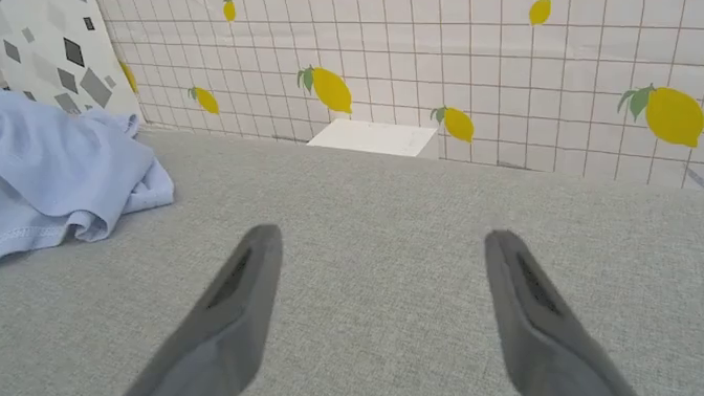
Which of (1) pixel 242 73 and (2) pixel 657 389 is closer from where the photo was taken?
(2) pixel 657 389

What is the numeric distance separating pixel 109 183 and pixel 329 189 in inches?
6.00

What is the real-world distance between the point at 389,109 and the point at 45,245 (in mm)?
703

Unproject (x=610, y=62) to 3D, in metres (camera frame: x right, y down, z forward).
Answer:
(0.378, -0.199, 0.741)

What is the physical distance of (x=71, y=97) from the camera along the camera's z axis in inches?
56.13

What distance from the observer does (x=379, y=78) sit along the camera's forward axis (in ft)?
3.075

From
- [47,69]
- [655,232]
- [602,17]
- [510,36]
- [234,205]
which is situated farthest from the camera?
[47,69]

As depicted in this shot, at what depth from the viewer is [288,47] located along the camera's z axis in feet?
3.277

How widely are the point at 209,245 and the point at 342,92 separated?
71.0 centimetres

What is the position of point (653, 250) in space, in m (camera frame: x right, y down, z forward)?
(0.164, 0.029, 0.276)

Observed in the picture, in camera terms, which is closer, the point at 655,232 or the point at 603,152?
the point at 655,232

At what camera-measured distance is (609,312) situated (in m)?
0.240

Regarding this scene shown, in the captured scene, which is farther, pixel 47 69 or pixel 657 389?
pixel 47 69

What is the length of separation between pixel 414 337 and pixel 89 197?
241 millimetres

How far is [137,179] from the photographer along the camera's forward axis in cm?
38.6

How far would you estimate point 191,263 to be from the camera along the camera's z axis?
0.314 m

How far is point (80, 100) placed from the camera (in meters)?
1.401

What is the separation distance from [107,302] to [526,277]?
26.8 cm

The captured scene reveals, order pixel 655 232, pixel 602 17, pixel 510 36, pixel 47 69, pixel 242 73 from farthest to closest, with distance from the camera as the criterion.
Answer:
pixel 47 69 > pixel 242 73 > pixel 510 36 > pixel 602 17 > pixel 655 232

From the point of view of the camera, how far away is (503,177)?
0.368 meters

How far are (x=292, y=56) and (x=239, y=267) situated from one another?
95.7 centimetres

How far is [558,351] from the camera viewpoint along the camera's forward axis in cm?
7.5

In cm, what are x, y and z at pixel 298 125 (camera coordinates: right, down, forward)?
(-11.3, -15.5, 109.4)
